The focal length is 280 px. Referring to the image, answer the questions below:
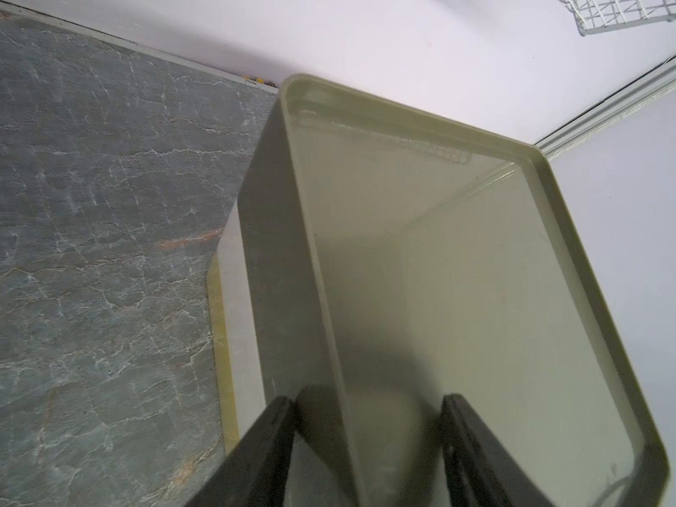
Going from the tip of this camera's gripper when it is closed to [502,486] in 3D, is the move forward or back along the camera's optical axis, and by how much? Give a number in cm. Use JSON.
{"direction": "back", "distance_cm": 4.1}

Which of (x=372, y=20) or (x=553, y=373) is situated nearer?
(x=553, y=373)

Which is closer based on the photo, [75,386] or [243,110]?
[75,386]

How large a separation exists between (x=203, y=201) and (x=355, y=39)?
265 mm

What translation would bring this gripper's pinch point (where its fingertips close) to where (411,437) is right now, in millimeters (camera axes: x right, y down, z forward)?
(18, 11, 3)

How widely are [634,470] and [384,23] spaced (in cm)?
43.6

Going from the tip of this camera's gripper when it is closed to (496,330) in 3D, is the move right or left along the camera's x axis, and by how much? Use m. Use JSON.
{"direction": "right", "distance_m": 0.066}

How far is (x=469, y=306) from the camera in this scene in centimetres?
12.3

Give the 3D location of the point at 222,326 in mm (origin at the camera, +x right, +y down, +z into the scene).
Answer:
(-100, 60, 260)

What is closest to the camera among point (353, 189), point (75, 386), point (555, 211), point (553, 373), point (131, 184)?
point (353, 189)

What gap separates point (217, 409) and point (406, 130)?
242 millimetres

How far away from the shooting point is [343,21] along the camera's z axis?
0.331 meters

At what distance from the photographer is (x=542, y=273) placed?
0.158 meters

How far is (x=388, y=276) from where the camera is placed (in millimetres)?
109

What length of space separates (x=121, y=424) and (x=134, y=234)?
13.4 centimetres

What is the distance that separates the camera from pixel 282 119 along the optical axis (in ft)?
0.311

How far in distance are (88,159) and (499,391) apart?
0.331 metres

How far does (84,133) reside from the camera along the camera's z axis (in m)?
0.255

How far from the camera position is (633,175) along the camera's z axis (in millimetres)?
524

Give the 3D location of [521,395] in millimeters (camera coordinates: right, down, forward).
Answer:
(83, 60, 122)

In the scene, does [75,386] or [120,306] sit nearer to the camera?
[75,386]

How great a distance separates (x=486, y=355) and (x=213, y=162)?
294 millimetres

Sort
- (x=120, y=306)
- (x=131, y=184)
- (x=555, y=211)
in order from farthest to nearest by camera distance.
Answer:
(x=131, y=184), (x=120, y=306), (x=555, y=211)

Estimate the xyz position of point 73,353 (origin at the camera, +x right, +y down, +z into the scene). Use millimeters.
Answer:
(-182, 65, 213)

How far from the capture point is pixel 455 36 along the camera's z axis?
1.216ft

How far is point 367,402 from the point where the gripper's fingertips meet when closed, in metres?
0.003

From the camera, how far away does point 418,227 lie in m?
0.122
